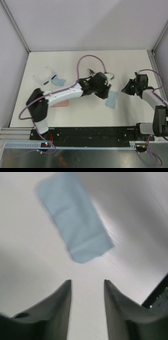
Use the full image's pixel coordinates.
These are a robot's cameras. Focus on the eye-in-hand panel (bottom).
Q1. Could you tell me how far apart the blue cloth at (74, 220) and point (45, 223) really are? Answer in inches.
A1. 2

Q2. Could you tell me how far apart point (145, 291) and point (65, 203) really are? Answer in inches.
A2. 8

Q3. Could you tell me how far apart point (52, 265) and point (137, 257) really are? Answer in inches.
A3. 6

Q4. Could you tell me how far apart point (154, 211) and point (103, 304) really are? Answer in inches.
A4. 7

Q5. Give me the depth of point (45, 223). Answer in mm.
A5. 252

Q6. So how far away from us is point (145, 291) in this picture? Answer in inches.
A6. 12

